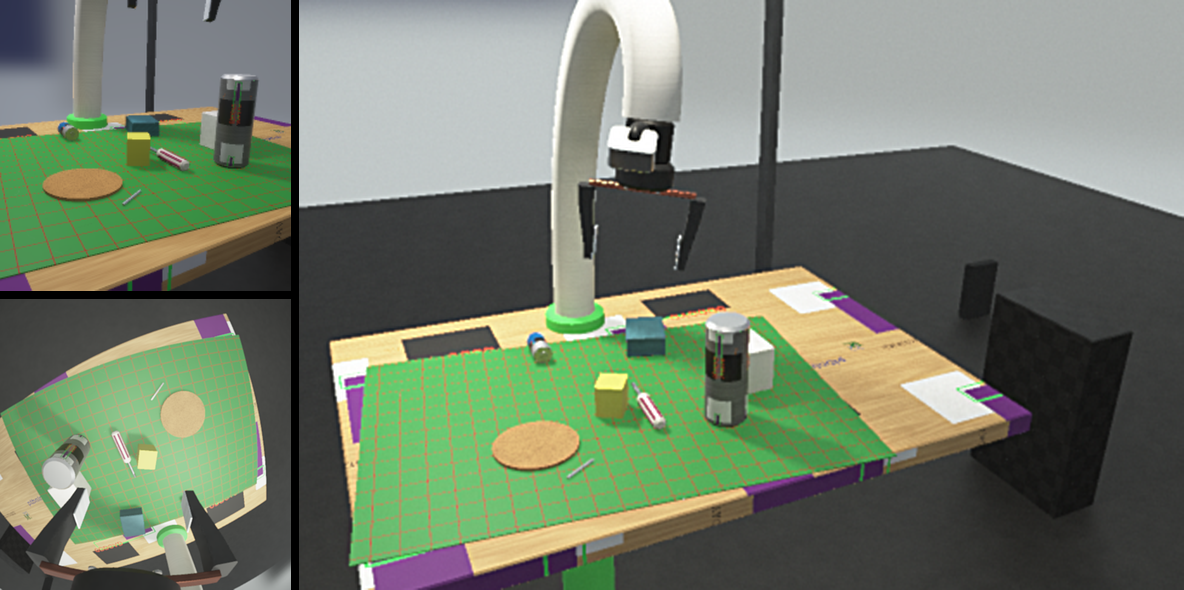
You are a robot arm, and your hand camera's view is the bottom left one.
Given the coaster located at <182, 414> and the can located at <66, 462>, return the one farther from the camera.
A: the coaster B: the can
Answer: A: the coaster
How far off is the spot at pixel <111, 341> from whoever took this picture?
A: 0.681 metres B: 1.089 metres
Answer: B: 1.089 metres
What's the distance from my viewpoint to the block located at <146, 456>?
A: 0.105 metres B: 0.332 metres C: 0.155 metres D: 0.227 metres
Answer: B: 0.332 metres
